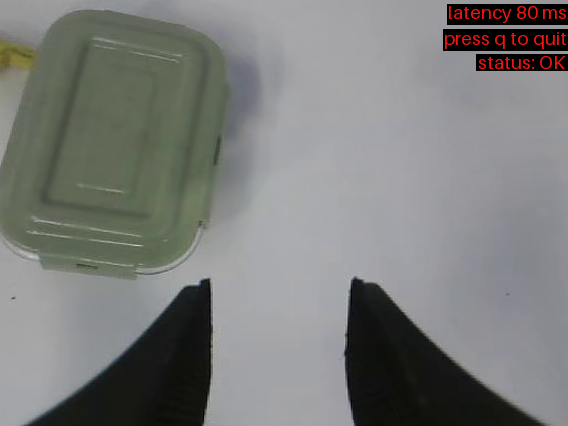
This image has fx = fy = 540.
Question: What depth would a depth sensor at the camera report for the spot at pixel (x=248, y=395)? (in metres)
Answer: 0.313

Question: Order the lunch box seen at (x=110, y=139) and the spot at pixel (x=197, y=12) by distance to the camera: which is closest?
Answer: lunch box seen at (x=110, y=139)

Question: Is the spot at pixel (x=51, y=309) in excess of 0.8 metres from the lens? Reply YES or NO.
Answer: NO

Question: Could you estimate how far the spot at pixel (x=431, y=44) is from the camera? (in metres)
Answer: 0.401

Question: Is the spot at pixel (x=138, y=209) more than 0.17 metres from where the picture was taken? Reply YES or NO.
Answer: YES

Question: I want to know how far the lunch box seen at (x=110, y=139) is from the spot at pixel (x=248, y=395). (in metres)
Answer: 0.162

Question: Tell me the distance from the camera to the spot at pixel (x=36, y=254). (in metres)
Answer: 0.262

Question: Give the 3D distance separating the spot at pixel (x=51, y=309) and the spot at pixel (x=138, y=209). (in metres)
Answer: 0.089

